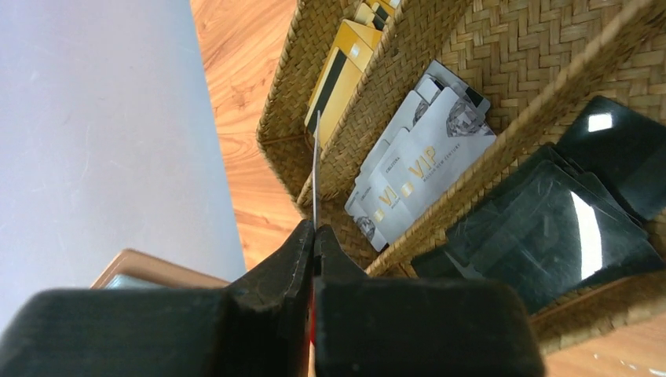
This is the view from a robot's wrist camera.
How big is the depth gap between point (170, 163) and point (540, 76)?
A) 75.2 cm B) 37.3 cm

B

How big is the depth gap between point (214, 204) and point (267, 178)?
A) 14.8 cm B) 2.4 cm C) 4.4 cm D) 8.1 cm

A

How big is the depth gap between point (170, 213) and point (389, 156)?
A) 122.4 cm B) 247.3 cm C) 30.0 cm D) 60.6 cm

C

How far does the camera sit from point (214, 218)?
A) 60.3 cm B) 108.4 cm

A

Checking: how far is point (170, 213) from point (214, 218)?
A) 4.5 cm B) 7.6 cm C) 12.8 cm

B

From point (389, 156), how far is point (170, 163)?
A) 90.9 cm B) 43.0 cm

B

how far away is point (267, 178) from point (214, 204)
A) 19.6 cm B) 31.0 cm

A

